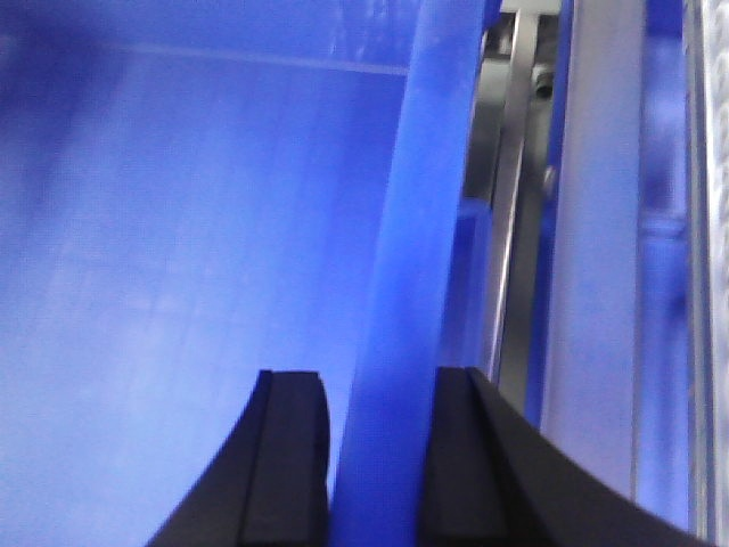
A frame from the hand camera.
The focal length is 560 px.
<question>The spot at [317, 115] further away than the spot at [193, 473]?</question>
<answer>yes</answer>
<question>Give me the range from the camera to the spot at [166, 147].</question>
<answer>0.303 m</answer>
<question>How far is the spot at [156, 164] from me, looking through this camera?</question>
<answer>0.300 m</answer>
